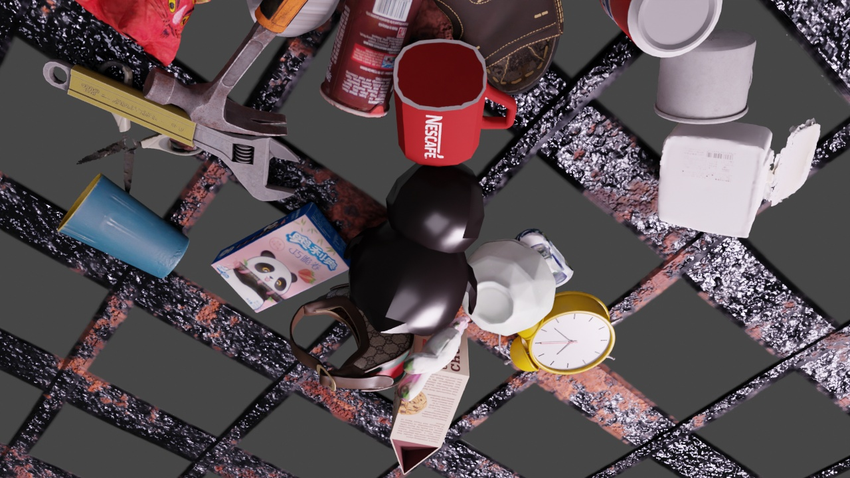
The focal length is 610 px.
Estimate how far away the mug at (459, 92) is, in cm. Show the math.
Opposite edges: (454, 39), (454, 165)
True size: about 12.1 cm
Size in pixels = 165 - 39 = 126 px
Distance from the camera = focal length * true size / size in pixels = 610 * 12.1 / 126 = 58.6 cm
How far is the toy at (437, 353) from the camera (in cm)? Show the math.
Opposite edges: (397, 391), (469, 320)
True size: about 11.5 cm
Size in pixels = sqrt((469 - 397)^2 + (391 - 320)^2) = 101 px
Distance from the camera = focal length * true size / size in pixels = 610 * 11.5 / 101 = 69.5 cm
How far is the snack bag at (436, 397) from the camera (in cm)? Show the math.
Opposite edges: (463, 335), (407, 473)
True size: about 20.1 cm
Size in pixels = sqrt((463 - 407)^2 + (473 - 335)^2) = 149 px
Distance from the camera = focal length * true size / size in pixels = 610 * 20.1 / 149 = 82.3 cm
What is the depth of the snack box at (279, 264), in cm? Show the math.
Opposite edges: (232, 288), (337, 231)
True size: about 14.4 cm
Size in pixels = sqrt((337 - 232)^2 + (288 - 231)^2) = 119 px
Distance from the camera = focal length * true size / size in pixels = 610 * 14.4 / 119 = 73.8 cm
